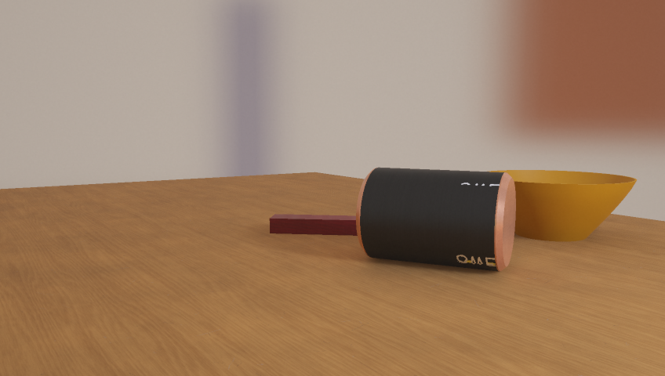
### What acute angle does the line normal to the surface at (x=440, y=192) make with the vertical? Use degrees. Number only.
51

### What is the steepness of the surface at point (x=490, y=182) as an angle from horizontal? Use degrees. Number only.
31

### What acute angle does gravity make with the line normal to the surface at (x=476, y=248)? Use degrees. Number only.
66

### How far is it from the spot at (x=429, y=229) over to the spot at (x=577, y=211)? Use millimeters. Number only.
176

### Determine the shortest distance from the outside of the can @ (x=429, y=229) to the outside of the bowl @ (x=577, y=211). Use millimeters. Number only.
58

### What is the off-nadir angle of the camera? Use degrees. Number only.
83

